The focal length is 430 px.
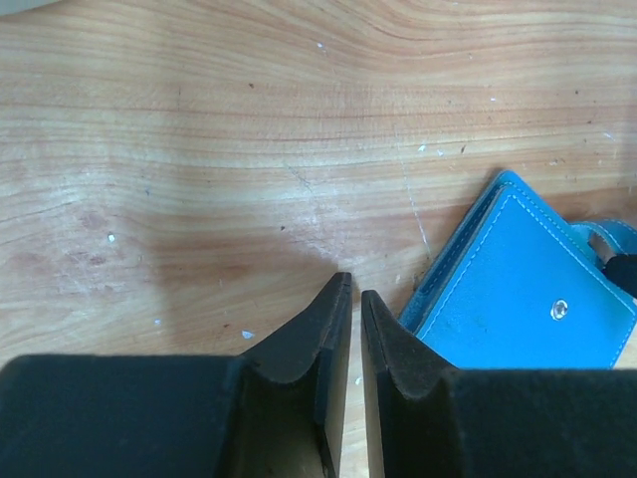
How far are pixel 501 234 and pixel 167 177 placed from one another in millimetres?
115

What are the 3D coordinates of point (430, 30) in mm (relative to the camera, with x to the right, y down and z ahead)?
(39, -72, 146)

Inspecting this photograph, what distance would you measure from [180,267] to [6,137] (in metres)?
0.06

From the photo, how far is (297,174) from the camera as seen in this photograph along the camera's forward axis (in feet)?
0.46

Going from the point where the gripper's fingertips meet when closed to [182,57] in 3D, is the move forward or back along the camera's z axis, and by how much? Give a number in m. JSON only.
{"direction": "back", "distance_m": 0.023}

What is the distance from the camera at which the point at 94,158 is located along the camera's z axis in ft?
0.41

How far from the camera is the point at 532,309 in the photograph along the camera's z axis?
16.0 cm

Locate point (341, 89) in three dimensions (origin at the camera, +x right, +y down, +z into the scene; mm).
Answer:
(8, -49, 141)

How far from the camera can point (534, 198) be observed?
6.27 inches

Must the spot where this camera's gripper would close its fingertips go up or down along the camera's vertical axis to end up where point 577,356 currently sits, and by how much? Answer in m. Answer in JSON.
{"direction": "down", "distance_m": 0.029}

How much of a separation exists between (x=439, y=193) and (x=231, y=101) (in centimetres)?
8.0

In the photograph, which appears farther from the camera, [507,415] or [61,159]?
[61,159]

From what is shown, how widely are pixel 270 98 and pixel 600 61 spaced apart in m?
0.14

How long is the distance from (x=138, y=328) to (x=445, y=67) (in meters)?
0.13

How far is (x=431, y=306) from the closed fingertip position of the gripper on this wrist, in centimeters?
2.9

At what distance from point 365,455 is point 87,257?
0.13 metres

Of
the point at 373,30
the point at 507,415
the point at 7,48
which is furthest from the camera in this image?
the point at 373,30

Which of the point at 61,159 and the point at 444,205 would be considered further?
the point at 444,205

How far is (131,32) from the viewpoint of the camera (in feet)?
0.40

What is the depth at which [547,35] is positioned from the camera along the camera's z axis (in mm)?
161

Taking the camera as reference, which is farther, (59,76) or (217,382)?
(59,76)

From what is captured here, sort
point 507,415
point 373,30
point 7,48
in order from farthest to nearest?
point 373,30, point 7,48, point 507,415

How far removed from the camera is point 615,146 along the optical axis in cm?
18.2

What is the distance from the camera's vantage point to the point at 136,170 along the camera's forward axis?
5.01 inches

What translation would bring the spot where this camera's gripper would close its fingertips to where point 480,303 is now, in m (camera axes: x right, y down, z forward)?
(0.048, 0.004, 0.004)

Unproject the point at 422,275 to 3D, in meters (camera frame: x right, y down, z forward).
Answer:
(0.040, 0.014, 0.163)

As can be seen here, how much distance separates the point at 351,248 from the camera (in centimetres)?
15.2
